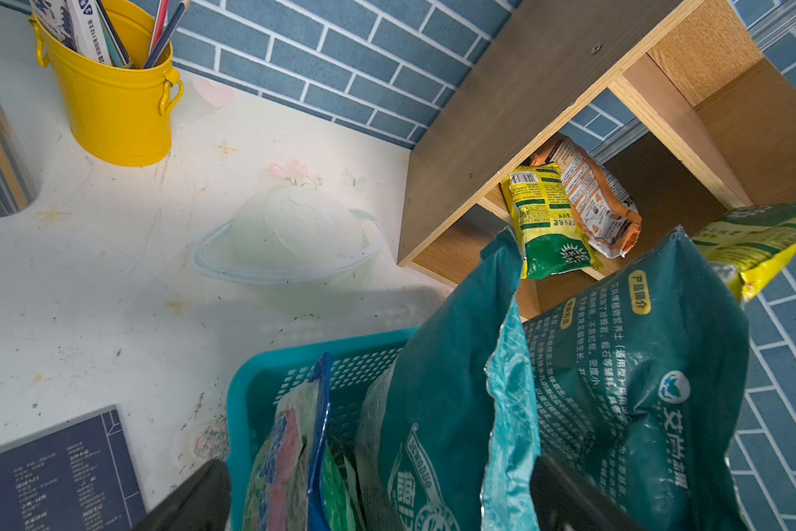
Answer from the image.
> From the fingertips, how far forward (along the gripper axis) is the book at (x=63, y=0), in centimetres? Answer in a sentence.
The forward offset of the book at (x=63, y=0) from the gripper's fingertips along the gripper's pointing direction is 22.5 cm.
> To aim at the book at (x=63, y=0), where should the TCP go, across and up or down, in centimetres? Answer in a sentence.
Lining the jaws up with the book at (x=63, y=0) requires a translation of 22.7 cm to the left and 15.3 cm up.
> After going 25 cm forward, am I still short of the basket at (x=274, y=371)? Return a boolean.
False
> L/R offset to the basket at (x=274, y=371) from the tips, in centimetres? Answer in a sentence.
The lateral shift required before the jaws line up with the basket at (x=274, y=371) is 9.0 cm to the left.
> Along the approach direction, how far is the bag at (x=639, y=351) past the fingertips, in centimetres? Answer in a sentence.
Depth-wise, along the approach, the bag at (x=639, y=351) lies in front of the fingers by 8.5 cm.
> Which way must you shift to be aligned with the bag at (x=639, y=351): left or right? Answer in a sentence.
The lateral correction needed for the bag at (x=639, y=351) is to the right.
